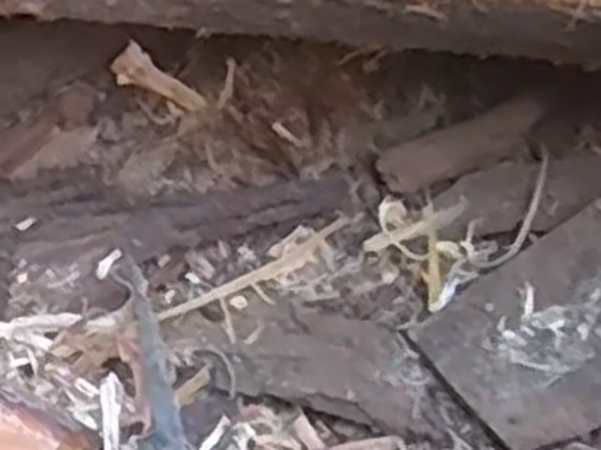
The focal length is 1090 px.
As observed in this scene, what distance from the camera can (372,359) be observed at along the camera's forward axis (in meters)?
0.878

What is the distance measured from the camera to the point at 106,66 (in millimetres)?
956

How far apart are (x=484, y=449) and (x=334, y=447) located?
0.372 ft

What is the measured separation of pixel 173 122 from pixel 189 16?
0.218m

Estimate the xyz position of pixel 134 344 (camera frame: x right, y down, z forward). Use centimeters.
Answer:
(-13.1, 9.5, 85.4)

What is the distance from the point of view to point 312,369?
0.860 meters

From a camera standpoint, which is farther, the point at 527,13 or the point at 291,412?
the point at 291,412

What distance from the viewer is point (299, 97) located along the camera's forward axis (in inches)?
38.97

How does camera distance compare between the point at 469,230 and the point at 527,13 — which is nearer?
the point at 527,13

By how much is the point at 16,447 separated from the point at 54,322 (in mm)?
223

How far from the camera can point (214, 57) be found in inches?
39.01

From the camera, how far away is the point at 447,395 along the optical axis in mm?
867

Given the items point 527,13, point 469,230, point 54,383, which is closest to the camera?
point 527,13

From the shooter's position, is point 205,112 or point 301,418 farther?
point 205,112

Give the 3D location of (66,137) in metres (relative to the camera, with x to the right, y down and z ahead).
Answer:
(-0.204, -0.076, 0.943)

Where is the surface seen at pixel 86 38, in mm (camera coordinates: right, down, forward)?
(-188, -163, 958)

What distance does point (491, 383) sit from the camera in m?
0.857

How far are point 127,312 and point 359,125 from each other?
0.277 m

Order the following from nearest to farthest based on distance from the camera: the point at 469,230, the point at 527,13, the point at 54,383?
the point at 527,13 < the point at 54,383 < the point at 469,230

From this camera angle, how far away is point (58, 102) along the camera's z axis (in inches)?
37.28

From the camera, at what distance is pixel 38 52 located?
0.947 m

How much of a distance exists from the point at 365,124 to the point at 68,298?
1.019 feet

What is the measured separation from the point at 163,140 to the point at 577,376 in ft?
1.292
